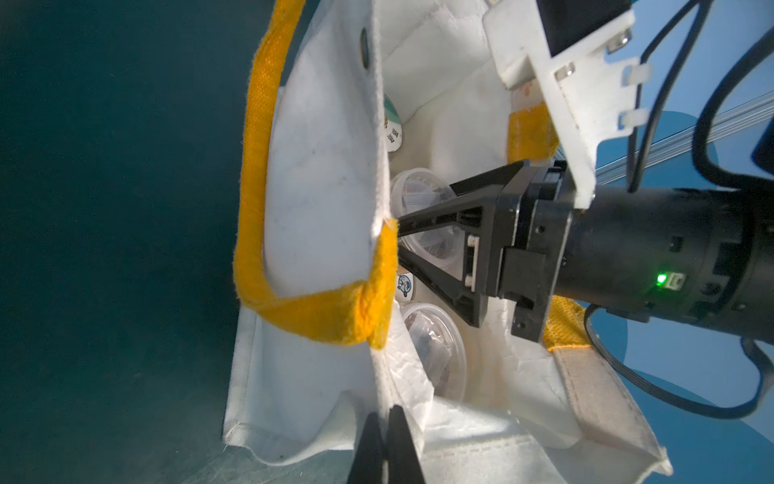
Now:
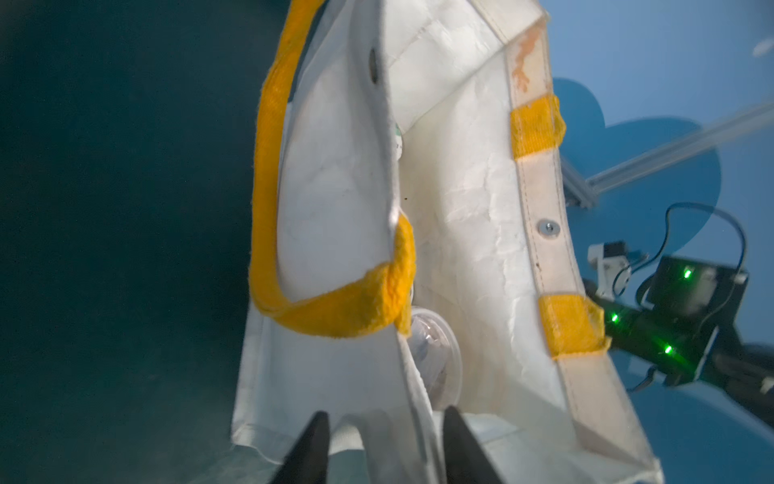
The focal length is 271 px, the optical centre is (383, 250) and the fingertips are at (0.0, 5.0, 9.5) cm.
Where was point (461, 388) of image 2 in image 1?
[466, 385]
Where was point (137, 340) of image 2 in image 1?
[121, 337]
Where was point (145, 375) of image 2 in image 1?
[131, 373]
